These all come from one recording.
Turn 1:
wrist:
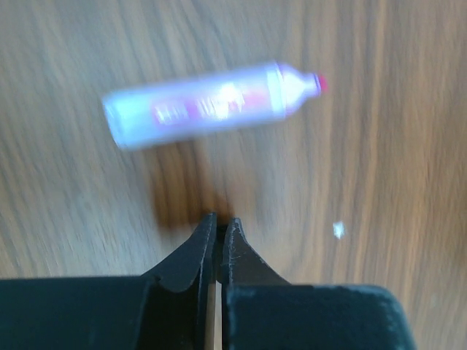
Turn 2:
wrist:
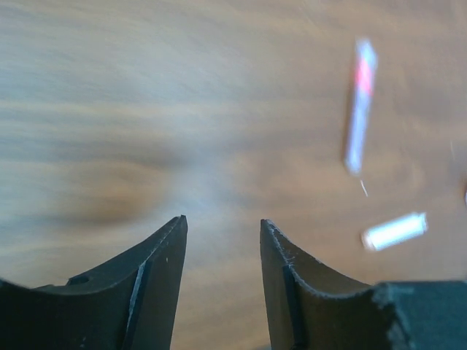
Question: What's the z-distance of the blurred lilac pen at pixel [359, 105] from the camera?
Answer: 28.0 cm

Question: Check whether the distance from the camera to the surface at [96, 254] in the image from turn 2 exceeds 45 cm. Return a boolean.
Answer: False

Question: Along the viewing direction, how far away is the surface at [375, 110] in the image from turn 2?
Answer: 29.9 cm

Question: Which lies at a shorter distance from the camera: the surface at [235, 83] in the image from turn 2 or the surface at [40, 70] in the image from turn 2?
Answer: The surface at [40, 70] in the image from turn 2

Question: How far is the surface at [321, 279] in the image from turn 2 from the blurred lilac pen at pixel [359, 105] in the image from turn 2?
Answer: 24.8 cm

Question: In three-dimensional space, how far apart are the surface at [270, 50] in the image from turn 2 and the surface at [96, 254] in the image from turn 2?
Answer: 20.8 cm

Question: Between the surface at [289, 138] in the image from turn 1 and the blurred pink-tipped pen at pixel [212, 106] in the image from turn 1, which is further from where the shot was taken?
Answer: The surface at [289, 138] in the image from turn 1

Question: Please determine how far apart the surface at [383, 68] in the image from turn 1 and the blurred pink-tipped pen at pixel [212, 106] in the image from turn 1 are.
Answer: 9.8 cm

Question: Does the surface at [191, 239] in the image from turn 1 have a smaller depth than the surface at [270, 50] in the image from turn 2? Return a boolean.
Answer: True

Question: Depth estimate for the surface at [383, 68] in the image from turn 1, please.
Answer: 15.2 cm

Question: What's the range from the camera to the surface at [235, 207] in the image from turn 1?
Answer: 15.5 cm

